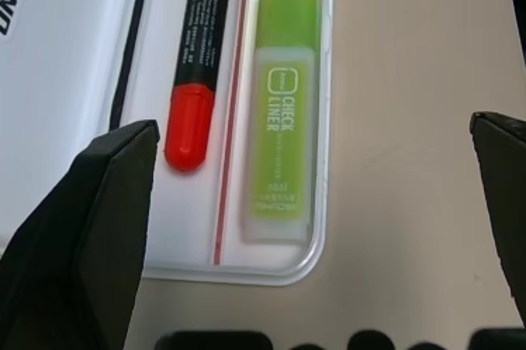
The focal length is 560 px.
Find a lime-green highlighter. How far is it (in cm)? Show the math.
Position in the image: (283, 82)
Edge pixels: (251, 109), (316, 113)
Size in the image = √((316 - 251)² + (113 - 109)²) = 65 px
Real size ≈ 2.5 cm
Distance from the camera = focal length · real size / size in the image = 560 · 2.5 / 65 = 21.5 cm
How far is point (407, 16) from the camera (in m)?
0.25
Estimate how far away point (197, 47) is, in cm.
22.6
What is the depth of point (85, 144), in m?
0.21
